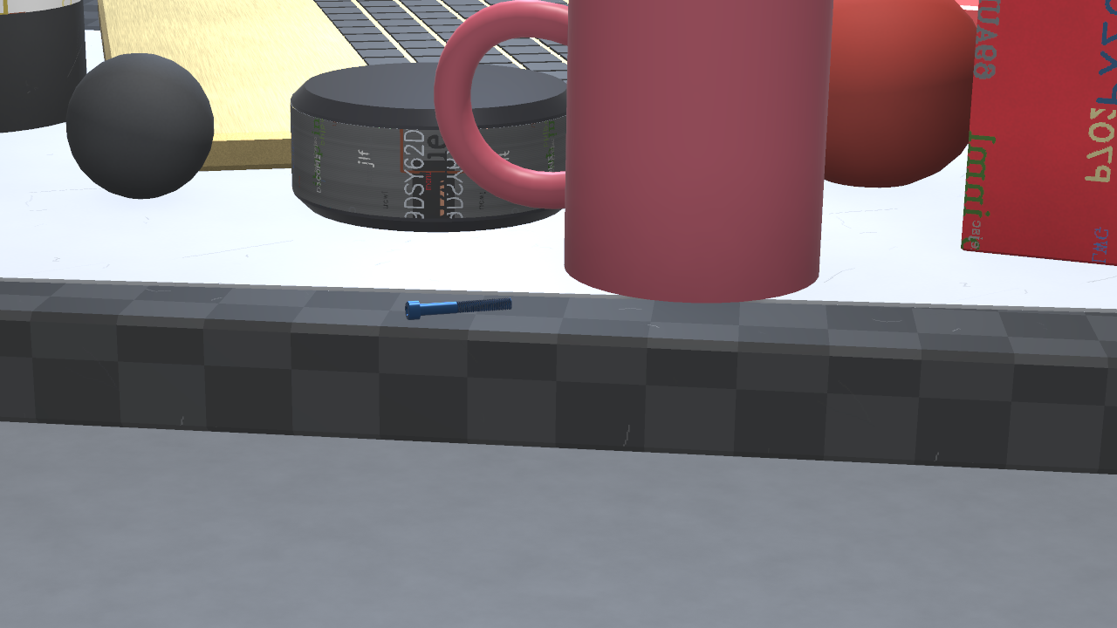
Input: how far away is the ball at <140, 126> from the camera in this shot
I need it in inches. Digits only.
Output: 23.3
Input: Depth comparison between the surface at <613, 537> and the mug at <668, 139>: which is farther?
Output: surface at <613, 537>
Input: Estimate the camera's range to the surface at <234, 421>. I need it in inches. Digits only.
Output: 20.0
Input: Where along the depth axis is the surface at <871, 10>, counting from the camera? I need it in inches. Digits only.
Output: 24.1
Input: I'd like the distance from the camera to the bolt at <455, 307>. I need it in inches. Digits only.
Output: 19.9
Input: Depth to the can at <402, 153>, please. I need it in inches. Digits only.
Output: 22.6
